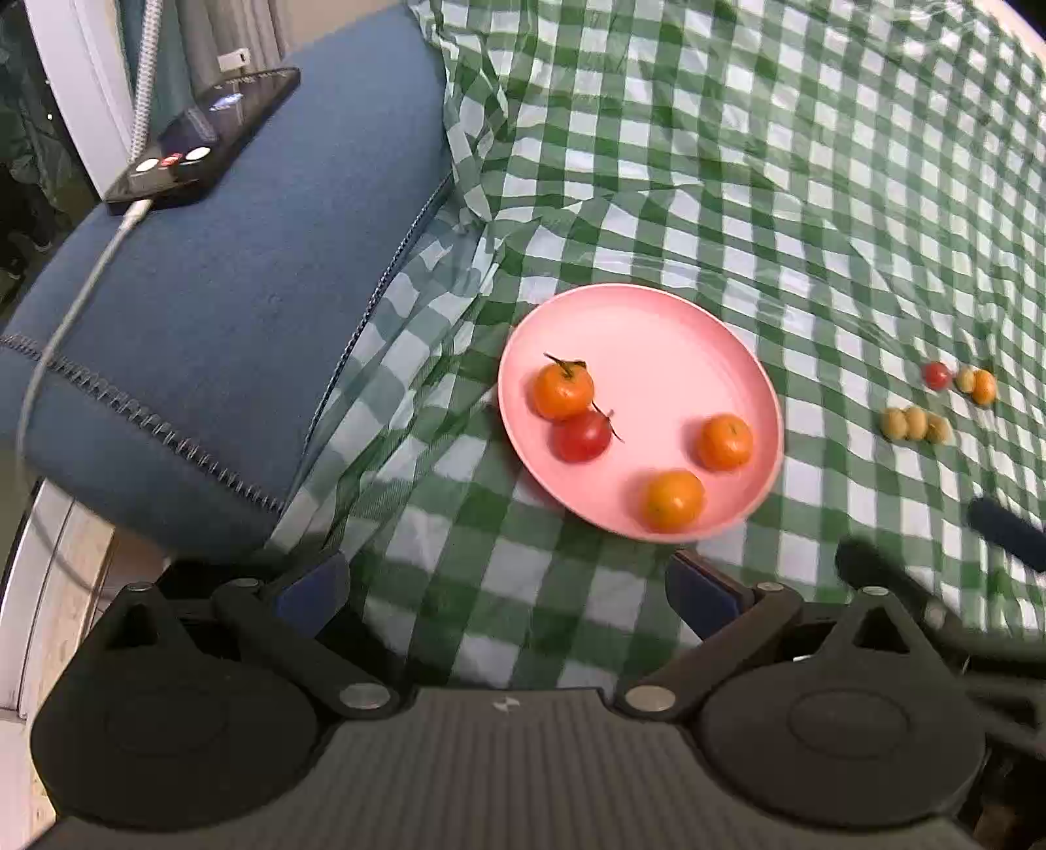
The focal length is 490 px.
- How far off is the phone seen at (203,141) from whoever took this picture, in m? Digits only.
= 0.197
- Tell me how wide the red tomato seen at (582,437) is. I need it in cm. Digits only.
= 4.0
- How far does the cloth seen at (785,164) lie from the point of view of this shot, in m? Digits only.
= 0.441
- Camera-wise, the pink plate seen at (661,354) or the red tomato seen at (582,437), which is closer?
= red tomato
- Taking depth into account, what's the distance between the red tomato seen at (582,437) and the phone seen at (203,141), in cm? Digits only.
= 28.9
